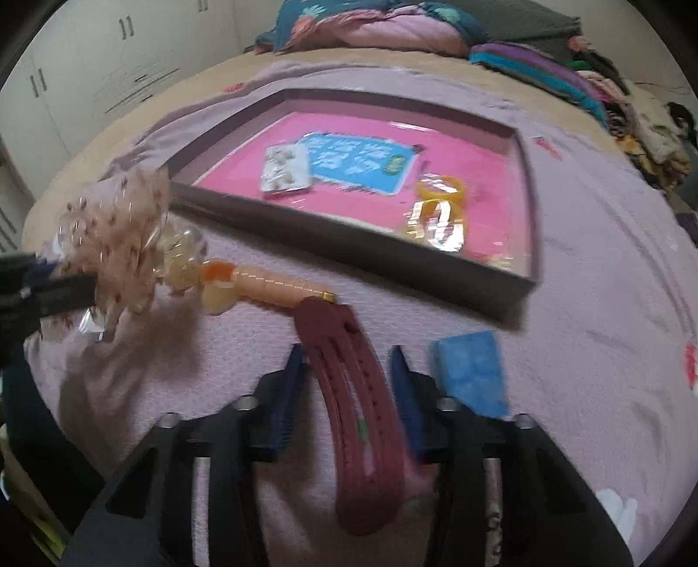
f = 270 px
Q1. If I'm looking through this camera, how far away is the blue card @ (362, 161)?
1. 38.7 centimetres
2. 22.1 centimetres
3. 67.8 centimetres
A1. 2

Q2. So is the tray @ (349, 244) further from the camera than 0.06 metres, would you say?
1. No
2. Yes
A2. 2

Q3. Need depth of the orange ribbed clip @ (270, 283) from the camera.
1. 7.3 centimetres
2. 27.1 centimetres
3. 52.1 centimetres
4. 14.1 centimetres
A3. 4

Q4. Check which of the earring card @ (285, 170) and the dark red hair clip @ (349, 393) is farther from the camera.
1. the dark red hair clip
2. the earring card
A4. 2

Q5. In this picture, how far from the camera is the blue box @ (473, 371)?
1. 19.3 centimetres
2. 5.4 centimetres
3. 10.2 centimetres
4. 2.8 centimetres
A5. 3

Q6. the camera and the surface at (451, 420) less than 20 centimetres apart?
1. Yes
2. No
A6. 1

